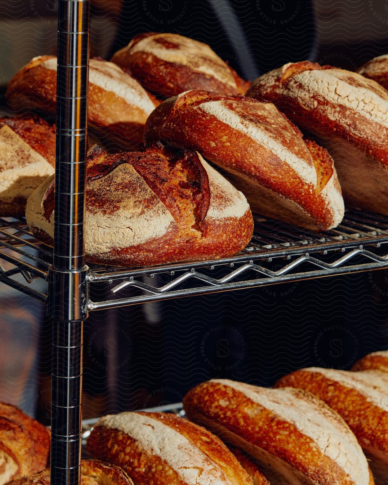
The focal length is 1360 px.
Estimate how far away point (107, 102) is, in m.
1.356
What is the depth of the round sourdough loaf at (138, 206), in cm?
118.4
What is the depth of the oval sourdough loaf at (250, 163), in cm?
124.9
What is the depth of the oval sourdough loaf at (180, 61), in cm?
141.1
